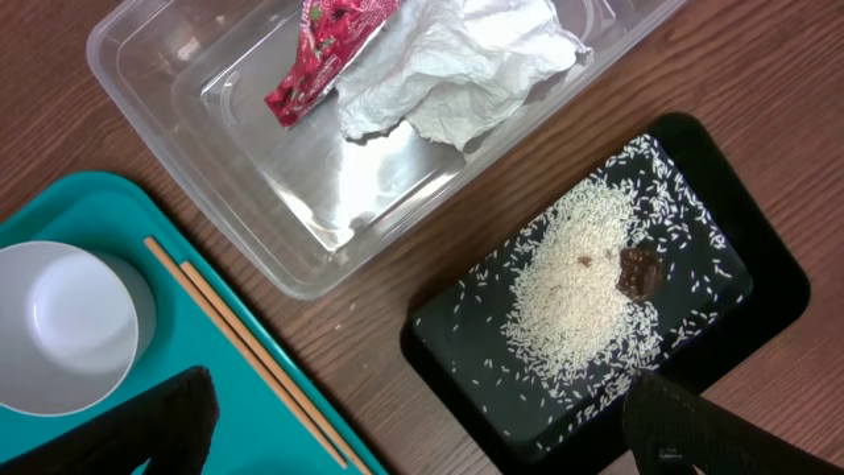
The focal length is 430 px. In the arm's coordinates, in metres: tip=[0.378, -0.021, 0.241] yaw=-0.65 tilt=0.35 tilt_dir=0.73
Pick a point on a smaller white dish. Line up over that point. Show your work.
Smaller white dish: pixel (77, 304)
Spot straight below the gripper: (398, 252)
Error right in the image ≈ -0.245 m
Error up in the image ≈ -0.038 m
Image right, in the arm's axes = (cos(yaw), sin(yaw)) = (cos(-0.65), sin(-0.65)) = (0.796, -0.605)
Image up, in the arm's axes = (-sin(yaw), cos(yaw)) = (0.605, 0.796)
Move = error right · image right + error up · image up = -0.245 · (0.796, -0.605) + (-0.038) · (0.605, 0.796) = (-0.218, 0.118) m
Goal = tip + move = (0.378, -0.021) + (-0.218, 0.118) = (0.160, 0.097) m
Distance to move = √((-0.218)² + 0.118²) = 0.248 m
Lined up before the move (within 0.02 m)? 0.248 ≥ 0.02, so no
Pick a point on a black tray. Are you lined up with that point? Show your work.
Black tray: pixel (707, 355)
Spot straight below the gripper: (398, 252)
Error right in the image ≈ 0.255 m
Error up in the image ≈ -0.084 m
Image right, in the arm's axes = (cos(yaw), sin(yaw)) = (cos(-0.65), sin(-0.65)) = (0.796, -0.605)
Image up, in the arm's axes = (-sin(yaw), cos(yaw)) = (0.605, 0.796)
Move = error right · image right + error up · image up = 0.255 · (0.796, -0.605) + (-0.084) · (0.605, 0.796) = (0.152, -0.221) m
Goal = tip + move = (0.378, -0.021) + (0.152, -0.221) = (0.530, -0.242) m
Distance to move = √(0.152² + (-0.221)²) = 0.268 m
Lined up (within 0.02 m)? 0.268 ≥ 0.02, so no
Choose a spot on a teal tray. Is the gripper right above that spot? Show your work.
Teal tray: pixel (95, 213)
Spot straight below the gripper: (398, 252)
Error right in the image ≈ -0.231 m
Error up in the image ≈ 0.031 m
Image right, in the arm's axes = (cos(yaw), sin(yaw)) = (cos(-0.65), sin(-0.65)) = (0.796, -0.605)
Image up, in the arm's axes = (-sin(yaw), cos(yaw)) = (0.605, 0.796)
Move = error right · image right + error up · image up = -0.231 · (0.796, -0.605) + 0.031 · (0.605, 0.796) = (-0.165, 0.164) m
Goal = tip + move = (0.378, -0.021) + (-0.165, 0.164) = (0.213, 0.143) m
Distance to move = √((-0.165)² + 0.164²) = 0.233 m
Lined up (within 0.02 m)? 0.233 ≥ 0.02, so no
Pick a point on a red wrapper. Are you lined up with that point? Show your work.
Red wrapper: pixel (340, 21)
Spot straight below the gripper: (398, 252)
Error right in the image ≈ -0.039 m
Error up in the image ≈ 0.162 m
Image right, in the arm's axes = (cos(yaw), sin(yaw)) = (cos(-0.65), sin(-0.65)) = (0.796, -0.605)
Image up, in the arm's axes = (-sin(yaw), cos(yaw)) = (0.605, 0.796)
Move = error right · image right + error up · image up = -0.039 · (0.796, -0.605) + 0.162 · (0.605, 0.796) = (0.067, 0.153) m
Goal = tip + move = (0.378, -0.021) + (0.067, 0.153) = (0.445, 0.132) m
Distance to move = √(0.067² + 0.153²) = 0.167 m
Lined up (within 0.02 m)? 0.167 ≥ 0.02, so no
